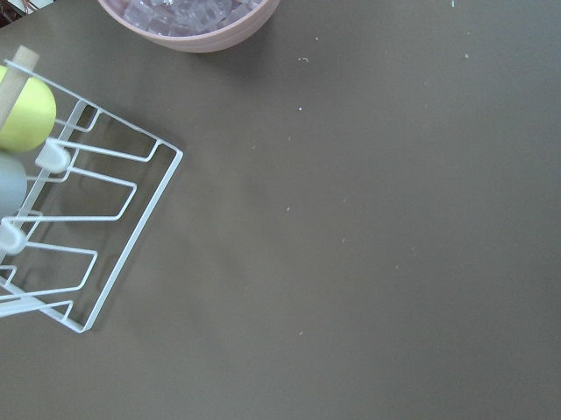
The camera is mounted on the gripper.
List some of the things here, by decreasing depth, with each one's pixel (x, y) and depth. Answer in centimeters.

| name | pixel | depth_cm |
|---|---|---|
| white wire dish rack | [100, 178] | 38.5 |
| pink bowl | [233, 34] | 37.3 |
| light blue cup | [13, 184] | 36.0 |
| yellow cup | [32, 117] | 35.4 |

